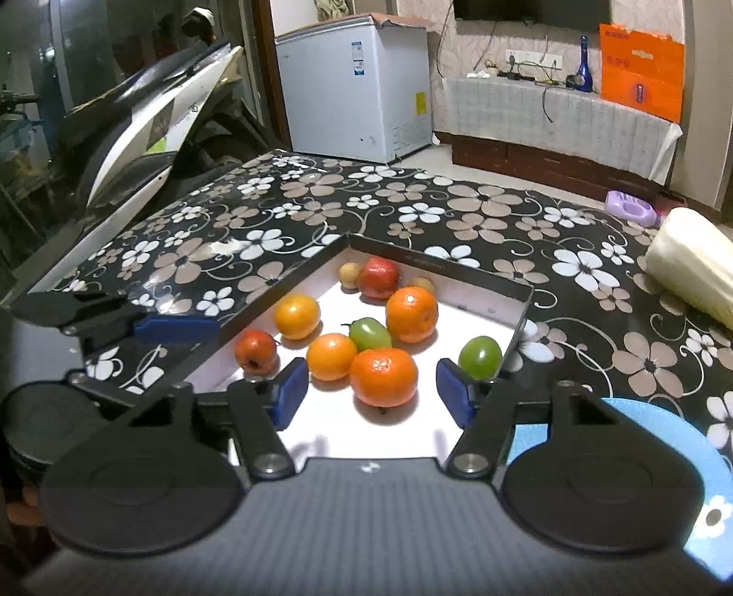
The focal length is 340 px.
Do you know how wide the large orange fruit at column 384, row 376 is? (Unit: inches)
1.6 inches
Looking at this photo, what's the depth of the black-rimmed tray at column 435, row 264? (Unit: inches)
10.4 inches
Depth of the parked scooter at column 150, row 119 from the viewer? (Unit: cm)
80.4 centimeters
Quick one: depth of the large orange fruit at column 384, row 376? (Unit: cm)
18.6 centimeters
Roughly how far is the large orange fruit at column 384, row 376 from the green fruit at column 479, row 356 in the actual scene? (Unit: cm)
6.1 centimeters
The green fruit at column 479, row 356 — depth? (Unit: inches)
7.9 inches
